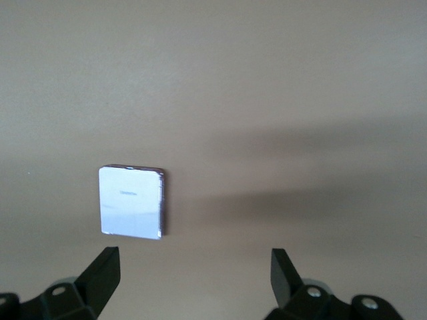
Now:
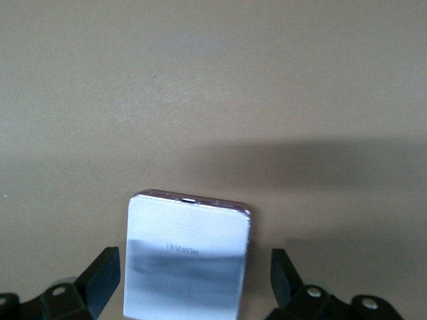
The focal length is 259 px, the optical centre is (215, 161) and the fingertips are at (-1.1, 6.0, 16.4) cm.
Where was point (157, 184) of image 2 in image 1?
[114, 160]
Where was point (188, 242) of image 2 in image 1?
[131, 189]
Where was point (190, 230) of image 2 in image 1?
[131, 183]
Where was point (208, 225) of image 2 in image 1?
[140, 180]
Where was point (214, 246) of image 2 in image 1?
[144, 191]
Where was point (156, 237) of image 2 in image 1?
[114, 188]
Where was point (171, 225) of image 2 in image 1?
[122, 181]
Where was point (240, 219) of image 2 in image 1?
[155, 176]
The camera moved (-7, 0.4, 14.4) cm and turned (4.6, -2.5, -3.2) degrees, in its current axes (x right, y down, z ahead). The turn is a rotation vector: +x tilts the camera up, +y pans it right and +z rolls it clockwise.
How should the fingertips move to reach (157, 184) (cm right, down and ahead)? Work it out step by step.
In image 1: (114, 160)
Lens distortion: small
With the camera's turn undone = (114, 160) rotated by (-4.6, 2.5, 3.2) degrees = (126, 175)
Parallax in x = 126 - 157 = -31 px
Pixels from centre = 126 - 215 = -89 px
Depth = (focal length * move right - pixels from centre * move ahead) / parallax = (259 * (-7) - (-89) * 14.4) / (-31) = (-1813 - (-1281.6)) / (-31) = -531.4 / (-31) = 17.1 cm
Right of the camera = (x - centre x) * depth / focal length = (157 - 215) * 17.1 / 259 = -3.8 cm
Down from the camera = (y - centre y) * depth / focal length = (184 - 161) * 17.1 / 259 = 1.5 cm
From the fingertips = (right, down, depth) - fingertips = (-3.8, 1.5, 17.1) - (-1.1, 6.0, 16.4) = (-2.7, -4.5, 0.7) cm
Between the fingers? no
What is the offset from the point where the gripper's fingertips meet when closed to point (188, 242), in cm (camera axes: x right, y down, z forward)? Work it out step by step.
In image 1: (131, 189)
Lens distortion: small
With the camera's turn undone = (131, 189) rotated by (-4.6, 2.5, 3.2) degrees = (140, 205)
Parallax in x = 140 - 188 = -48 px
Pixels from centre = 140 - 215 = -75 px
Depth = (focal length * move right - pixels from centre * move ahead) / parallax = (259 * (-7) - (-75) * 14.4) / (-48) = (-1813 - (-1080)) / (-48) = -733 / (-48) = 15.3 cm
Right of the camera = (x - centre x) * depth / focal length = (188 - 215) * 15.3 / 259 = -1.6 cm
Down from the camera = (y - centre y) * depth / focal length = (242 - 161) * 15.3 / 259 = 4.8 cm
From the fingertips = (right, down, depth) - fingertips = (-1.6, 4.8, 15.3) - (-1.1, 6.0, 16.4) = (-0.5, -1.2, -1.1) cm
Between the fingers? maybe
